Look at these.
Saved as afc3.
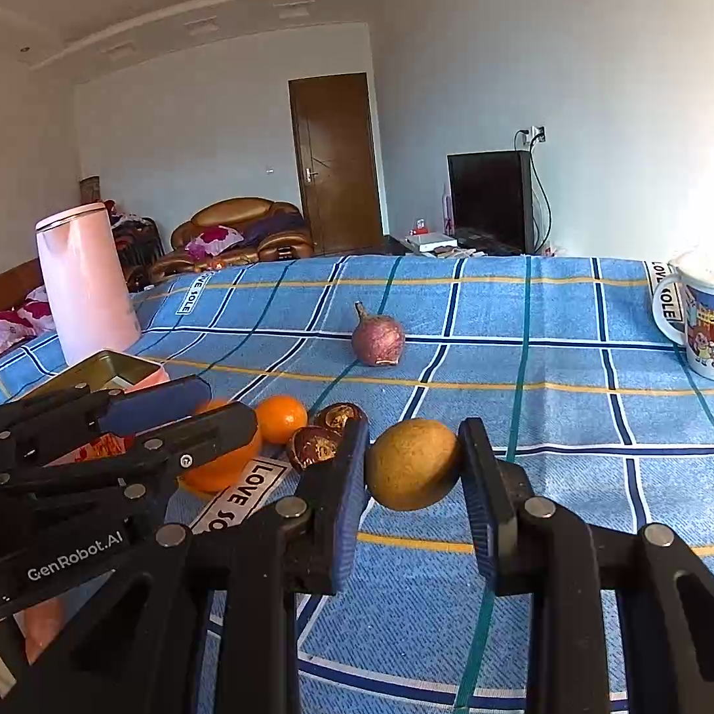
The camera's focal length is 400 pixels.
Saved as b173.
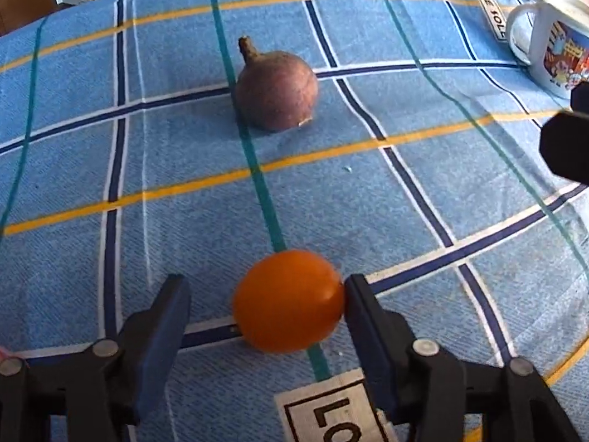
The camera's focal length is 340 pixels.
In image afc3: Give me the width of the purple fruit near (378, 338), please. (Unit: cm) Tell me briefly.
4.9 centimetres wide.
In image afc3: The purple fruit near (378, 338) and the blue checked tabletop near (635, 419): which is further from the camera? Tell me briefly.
The more distant is the purple fruit.
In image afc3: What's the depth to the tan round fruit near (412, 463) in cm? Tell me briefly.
10.2 centimetres or so.
